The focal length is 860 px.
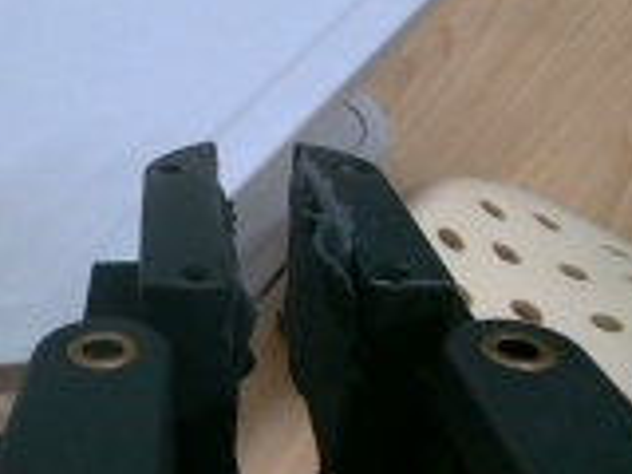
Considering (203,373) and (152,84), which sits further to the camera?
(152,84)

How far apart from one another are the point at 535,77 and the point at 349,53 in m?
0.292

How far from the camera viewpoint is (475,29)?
0.439 meters

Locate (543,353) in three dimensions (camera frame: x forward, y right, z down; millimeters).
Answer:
(79, 19, 10)

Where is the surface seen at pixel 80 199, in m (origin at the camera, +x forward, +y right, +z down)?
(0.131, -0.037, -0.006)

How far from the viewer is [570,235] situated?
1.010 feet

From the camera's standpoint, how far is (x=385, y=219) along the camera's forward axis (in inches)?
3.45

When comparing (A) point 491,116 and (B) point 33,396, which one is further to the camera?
(A) point 491,116

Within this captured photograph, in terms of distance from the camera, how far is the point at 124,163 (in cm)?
13.6

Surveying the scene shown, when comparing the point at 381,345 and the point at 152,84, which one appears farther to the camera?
the point at 152,84

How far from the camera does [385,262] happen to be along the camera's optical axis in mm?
81

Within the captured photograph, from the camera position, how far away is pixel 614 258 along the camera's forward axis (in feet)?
0.998

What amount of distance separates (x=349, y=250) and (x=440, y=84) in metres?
0.341

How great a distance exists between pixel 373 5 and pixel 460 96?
24.9cm

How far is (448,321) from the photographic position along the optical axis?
3.22 inches

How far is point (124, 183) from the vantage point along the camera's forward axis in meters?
0.135

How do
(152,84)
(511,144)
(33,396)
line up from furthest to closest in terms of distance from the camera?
(511,144)
(152,84)
(33,396)

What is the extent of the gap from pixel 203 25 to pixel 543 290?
0.546 feet

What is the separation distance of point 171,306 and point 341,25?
0.101 metres

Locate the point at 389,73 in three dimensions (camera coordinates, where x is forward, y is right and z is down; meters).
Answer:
(0.407, 0.032, -0.076)

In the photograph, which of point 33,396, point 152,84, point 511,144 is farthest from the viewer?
point 511,144

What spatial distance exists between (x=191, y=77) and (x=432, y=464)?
0.088m

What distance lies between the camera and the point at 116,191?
0.437 feet
